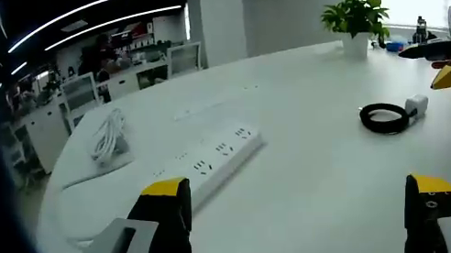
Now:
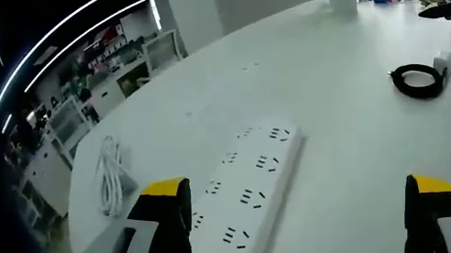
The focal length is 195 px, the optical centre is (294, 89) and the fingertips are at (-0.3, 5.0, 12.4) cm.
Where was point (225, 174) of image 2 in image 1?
[192, 149]
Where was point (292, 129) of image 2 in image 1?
[254, 132]
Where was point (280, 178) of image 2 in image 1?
[230, 161]
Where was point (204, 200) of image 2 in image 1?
[170, 161]
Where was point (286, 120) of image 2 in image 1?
[255, 127]
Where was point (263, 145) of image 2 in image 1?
[227, 137]
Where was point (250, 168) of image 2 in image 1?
[211, 149]
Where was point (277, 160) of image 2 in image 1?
[232, 149]
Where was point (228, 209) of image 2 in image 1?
[185, 170]
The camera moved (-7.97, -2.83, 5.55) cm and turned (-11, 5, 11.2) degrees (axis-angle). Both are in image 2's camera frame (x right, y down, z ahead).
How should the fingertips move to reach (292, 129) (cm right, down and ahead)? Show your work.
In image 1: (254, 132)
Lens distortion: small
Without the rotation = (254, 132) rotated by (11, -5, -11.2) degrees = (243, 103)
Parallax in x = 243 − 292 = -49 px
Pixels from centre = 243 − 294 = -51 px
Depth = (focal length × move right − pixels from centre × move ahead) ÷ parallax = (195 × (-7.97) − (-51) × 5.55) ÷ (-49) = (-1554.15 − (-283.05)) ÷ (-49) = -1271.1 ÷ (-49) = 25.9 cm
Right of the camera = (x − centre x) × depth ÷ focal length = (292 − 294) × 25.9 ÷ 195 = -0.3 cm
Down from the camera = (y − centre y) × depth ÷ focal length = (129 − 89) × 25.9 ÷ 195 = 5.3 cm
Offset = (right, down, depth) − fingertips = (-0.3, 5.3, 25.9) − (-0.3, 5.0, 12.4) = (0.0, 0.3, 13.5) cm
Is that point where the fingertips would close? no
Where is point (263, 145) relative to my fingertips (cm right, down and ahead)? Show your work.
In image 1: (227, 137)
Lens distortion: small
Without the rotation = (227, 137) rotated by (11, -5, -11.2) degrees = (217, 113)
Parallax in x = 217 − 263 = -46 px
Pixels from centre = 217 − 294 = -77 px
Depth = (focal length × move right − pixels from centre × move ahead) ÷ parallax = (195 × (-7.97) − (-77) × 5.55) ÷ (-46) = (-1554.15 − (-427.35)) ÷ (-46) = -1126.8 ÷ (-46) = 24.5 cm
Right of the camera ≈ -4.0 cm
Down from the camera ≈ 7.3 cm
Offset = (right, down, depth) − fingertips = (-4.0, 7.3, 24.5) − (-0.3, 5.0, 12.4) = (-3.7, 2.3, 12.1) cm
Is that point where the fingertips would close? no
